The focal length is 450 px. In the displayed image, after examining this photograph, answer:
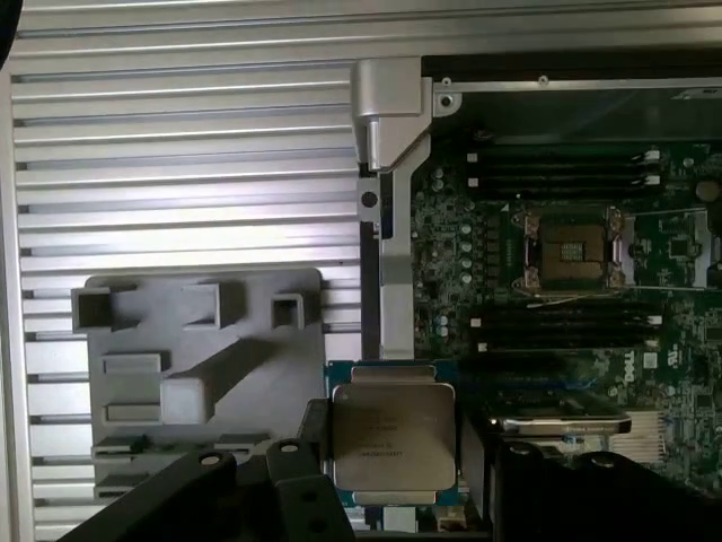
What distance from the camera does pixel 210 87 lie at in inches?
15.83

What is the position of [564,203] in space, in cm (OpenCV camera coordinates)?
(17.5, -6.2, 37.8)

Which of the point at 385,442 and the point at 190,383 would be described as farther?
the point at 190,383

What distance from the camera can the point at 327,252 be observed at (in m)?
0.402

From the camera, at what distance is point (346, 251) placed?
15.80 inches

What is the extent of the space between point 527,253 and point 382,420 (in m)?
0.274

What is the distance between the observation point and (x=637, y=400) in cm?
38.3

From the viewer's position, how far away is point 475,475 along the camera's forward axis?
122 mm

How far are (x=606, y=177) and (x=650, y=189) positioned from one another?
37mm

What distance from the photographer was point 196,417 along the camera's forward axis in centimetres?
26.1

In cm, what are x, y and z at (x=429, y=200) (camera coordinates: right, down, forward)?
(5.9, -6.5, 38.3)

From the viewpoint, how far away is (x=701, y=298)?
378 mm

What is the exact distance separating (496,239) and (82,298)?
1.156 feet

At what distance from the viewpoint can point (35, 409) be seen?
1.355ft

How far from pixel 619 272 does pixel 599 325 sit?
48 millimetres

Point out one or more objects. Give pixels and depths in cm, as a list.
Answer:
- cpu (394, 434): 14.4 cm

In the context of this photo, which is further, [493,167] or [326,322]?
[326,322]
